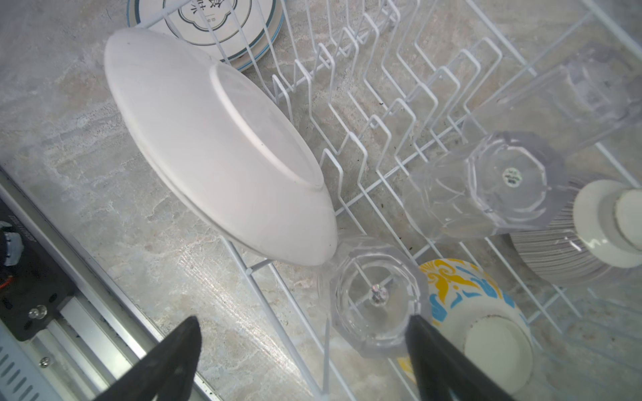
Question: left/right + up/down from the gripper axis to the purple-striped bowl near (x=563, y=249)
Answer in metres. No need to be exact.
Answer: Go 0.23 m to the right and 0.04 m down.

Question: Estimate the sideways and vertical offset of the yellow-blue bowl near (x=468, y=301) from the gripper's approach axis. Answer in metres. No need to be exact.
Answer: To line the gripper up with the yellow-blue bowl near (x=468, y=301) in its own frame, it should move 0.13 m to the right and 0.06 m down.

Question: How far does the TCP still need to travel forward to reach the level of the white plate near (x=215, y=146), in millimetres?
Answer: 47 mm.

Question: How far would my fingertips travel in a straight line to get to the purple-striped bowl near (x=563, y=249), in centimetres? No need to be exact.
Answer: The gap is 25 cm.

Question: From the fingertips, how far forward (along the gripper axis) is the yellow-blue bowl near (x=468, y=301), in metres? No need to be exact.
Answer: Still 0.06 m.

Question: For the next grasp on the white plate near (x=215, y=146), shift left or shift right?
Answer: Confirmed: left.

